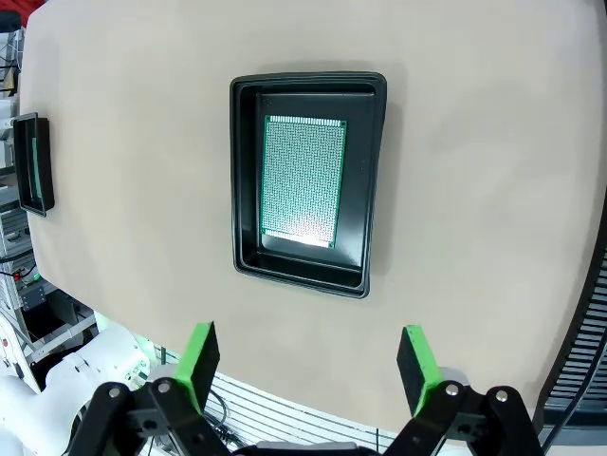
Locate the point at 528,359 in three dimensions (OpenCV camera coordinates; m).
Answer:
(0.232, 0.127, 0.281)

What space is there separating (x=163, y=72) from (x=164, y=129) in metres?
0.07

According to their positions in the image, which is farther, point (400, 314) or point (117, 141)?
point (117, 141)

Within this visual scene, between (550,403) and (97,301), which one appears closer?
(550,403)

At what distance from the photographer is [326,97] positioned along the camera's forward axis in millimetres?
285

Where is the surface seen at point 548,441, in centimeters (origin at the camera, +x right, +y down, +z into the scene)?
(25.2, 21.1, 23.7)

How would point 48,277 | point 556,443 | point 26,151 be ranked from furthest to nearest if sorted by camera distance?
point 48,277, point 26,151, point 556,443

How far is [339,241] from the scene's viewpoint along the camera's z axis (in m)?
0.32

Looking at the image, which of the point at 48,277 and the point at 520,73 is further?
the point at 48,277

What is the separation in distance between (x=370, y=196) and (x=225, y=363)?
1.023ft

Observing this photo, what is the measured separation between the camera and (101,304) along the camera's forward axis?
527mm

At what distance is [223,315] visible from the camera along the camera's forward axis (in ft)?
1.34

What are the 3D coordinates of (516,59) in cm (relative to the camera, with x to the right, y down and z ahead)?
(17.6, -14.7, 21.5)

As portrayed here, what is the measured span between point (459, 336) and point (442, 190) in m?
0.15

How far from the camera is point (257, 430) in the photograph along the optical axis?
678 mm

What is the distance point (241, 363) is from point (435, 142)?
35.2 centimetres

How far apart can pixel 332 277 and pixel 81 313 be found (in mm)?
2378

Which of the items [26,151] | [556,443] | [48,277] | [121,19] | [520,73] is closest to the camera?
[520,73]

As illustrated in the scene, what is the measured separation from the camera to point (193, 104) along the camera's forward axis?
34.0 cm

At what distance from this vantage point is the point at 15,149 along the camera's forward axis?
481 millimetres

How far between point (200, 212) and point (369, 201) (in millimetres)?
201

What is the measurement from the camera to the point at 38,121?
42.6 centimetres

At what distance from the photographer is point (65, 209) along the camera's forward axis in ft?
1.62
